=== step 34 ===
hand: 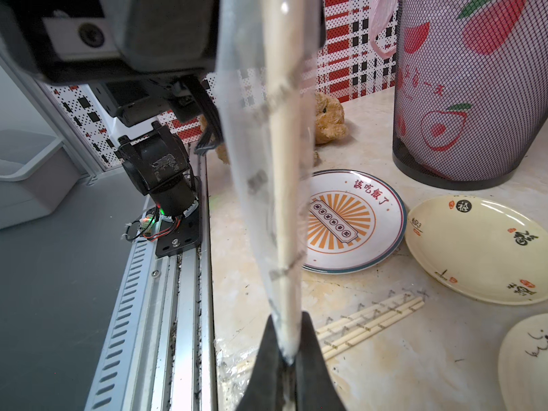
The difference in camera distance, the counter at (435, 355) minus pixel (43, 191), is -13 inches.
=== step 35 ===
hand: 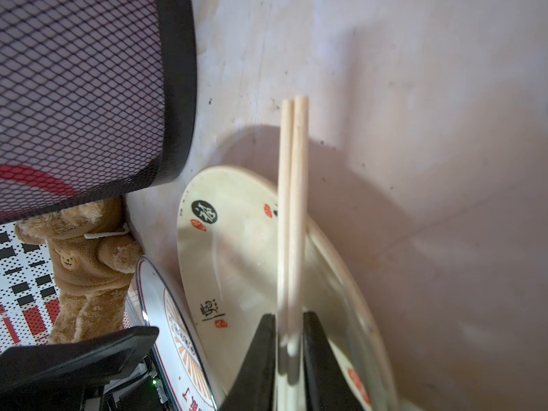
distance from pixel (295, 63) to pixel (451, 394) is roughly 5 inches
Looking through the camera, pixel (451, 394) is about 3 inches away.
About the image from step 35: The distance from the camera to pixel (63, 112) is 4 inches.
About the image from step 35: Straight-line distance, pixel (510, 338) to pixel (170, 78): 7 inches.
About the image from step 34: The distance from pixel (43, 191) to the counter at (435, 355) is 29 inches.
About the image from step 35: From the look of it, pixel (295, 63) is 3 inches from the camera.
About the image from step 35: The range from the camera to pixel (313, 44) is 3 inches.
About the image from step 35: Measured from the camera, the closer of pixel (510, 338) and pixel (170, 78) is pixel (510, 338).
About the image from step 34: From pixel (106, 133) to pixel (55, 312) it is 18 inches.
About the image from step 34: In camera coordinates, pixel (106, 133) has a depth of 25 inches.
